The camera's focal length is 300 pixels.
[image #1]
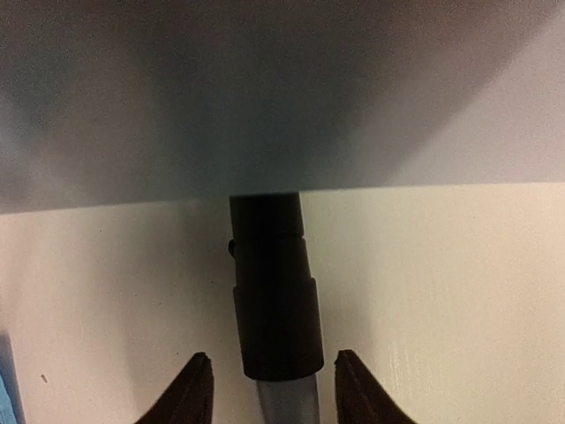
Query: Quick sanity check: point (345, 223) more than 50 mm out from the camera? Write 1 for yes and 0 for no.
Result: 1
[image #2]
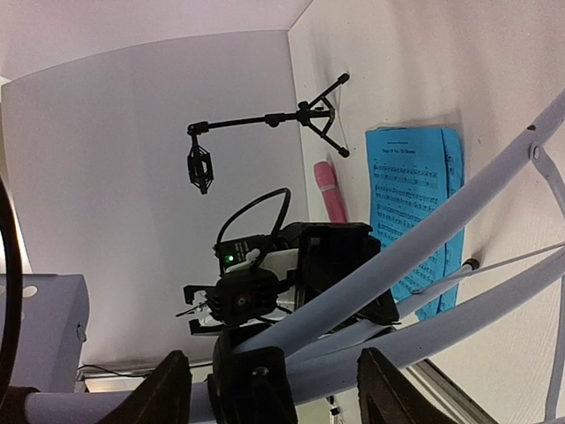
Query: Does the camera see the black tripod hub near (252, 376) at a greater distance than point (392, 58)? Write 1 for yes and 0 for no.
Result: 0
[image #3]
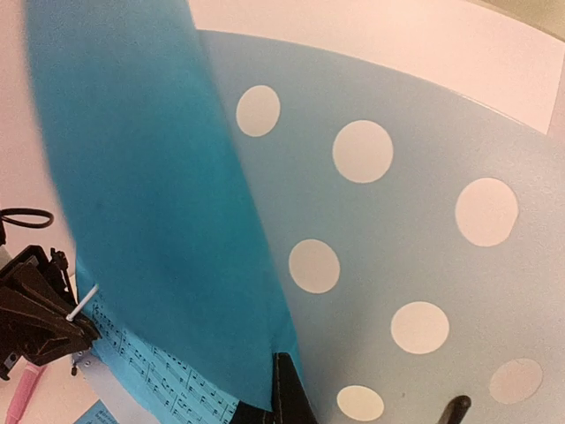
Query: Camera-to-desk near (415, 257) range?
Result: 91 mm
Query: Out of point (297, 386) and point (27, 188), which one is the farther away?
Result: Point (27, 188)
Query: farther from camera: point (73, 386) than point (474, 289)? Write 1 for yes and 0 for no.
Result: 1
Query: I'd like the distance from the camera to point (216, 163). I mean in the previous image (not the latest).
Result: 872 mm
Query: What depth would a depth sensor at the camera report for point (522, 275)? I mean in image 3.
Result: 72 mm
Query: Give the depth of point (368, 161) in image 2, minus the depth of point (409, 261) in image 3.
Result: 443 mm
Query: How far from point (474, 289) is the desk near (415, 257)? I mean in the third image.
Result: 23 mm
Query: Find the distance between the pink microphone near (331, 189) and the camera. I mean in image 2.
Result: 693 mm
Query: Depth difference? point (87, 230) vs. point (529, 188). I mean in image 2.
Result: 590 mm
